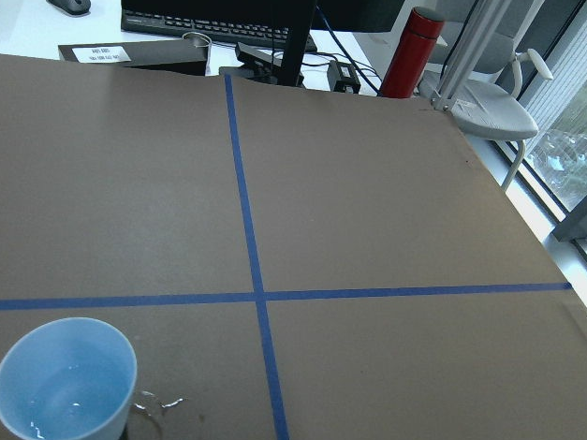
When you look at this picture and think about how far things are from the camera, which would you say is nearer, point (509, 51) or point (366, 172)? Point (366, 172)
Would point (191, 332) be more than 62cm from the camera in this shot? No
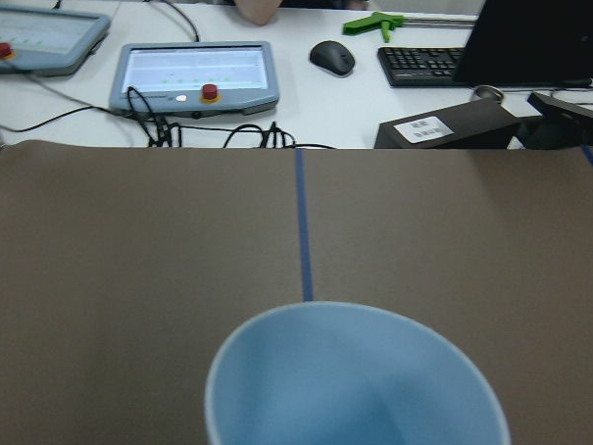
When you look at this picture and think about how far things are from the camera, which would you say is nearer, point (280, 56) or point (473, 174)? Point (473, 174)
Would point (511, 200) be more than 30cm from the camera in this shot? Yes
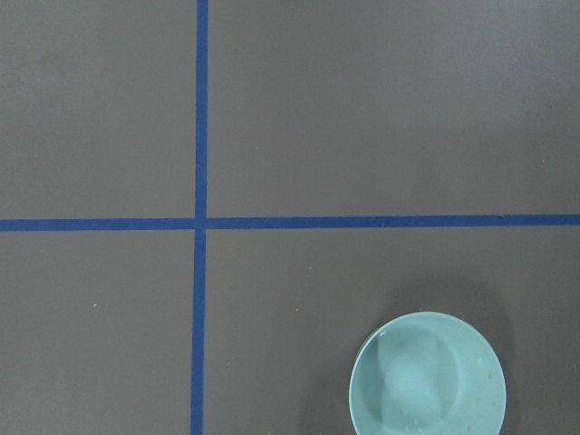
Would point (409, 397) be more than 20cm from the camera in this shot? Yes
